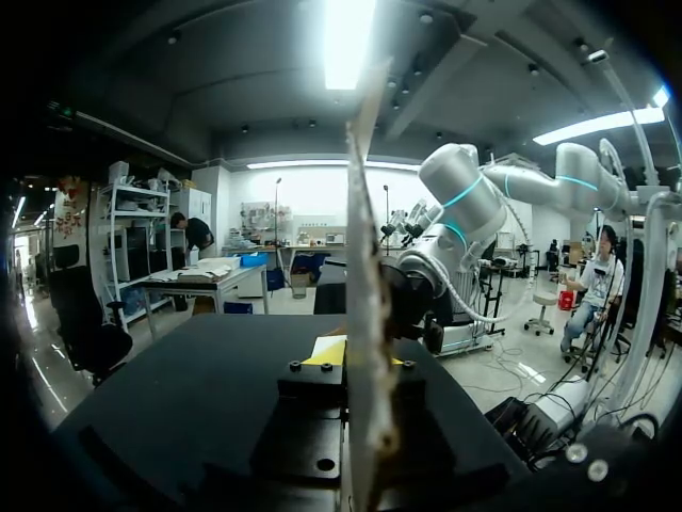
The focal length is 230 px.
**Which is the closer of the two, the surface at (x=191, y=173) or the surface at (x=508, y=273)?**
the surface at (x=191, y=173)

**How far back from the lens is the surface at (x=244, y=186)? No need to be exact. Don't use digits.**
four hundred twenty-eight centimetres

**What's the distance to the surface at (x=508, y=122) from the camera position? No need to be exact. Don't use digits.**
two hundred eighty centimetres

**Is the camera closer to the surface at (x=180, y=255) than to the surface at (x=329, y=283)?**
no

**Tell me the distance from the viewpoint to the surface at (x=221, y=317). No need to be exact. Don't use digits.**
sixty-four centimetres

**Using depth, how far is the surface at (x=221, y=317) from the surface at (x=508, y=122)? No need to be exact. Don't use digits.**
four hundred ninety-five centimetres

